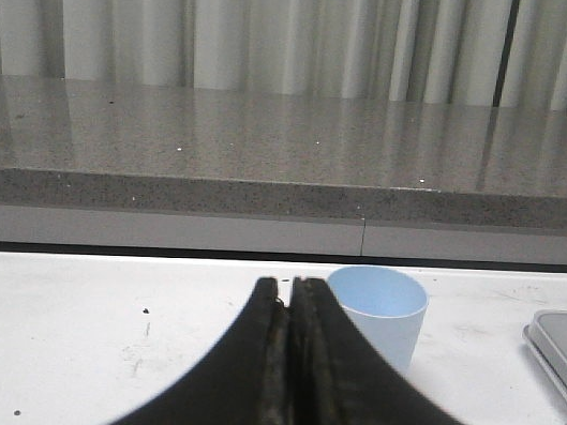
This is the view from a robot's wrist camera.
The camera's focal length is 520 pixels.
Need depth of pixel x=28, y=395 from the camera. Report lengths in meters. 0.385 meters
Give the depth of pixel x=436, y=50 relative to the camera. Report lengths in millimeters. 1139 millimeters
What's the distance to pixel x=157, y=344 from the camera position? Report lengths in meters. 0.450 meters
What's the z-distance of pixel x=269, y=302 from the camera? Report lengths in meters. 0.110 meters
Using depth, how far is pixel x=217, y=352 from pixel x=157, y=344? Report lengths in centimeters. 38.4 centimeters
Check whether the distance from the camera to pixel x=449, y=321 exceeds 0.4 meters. yes
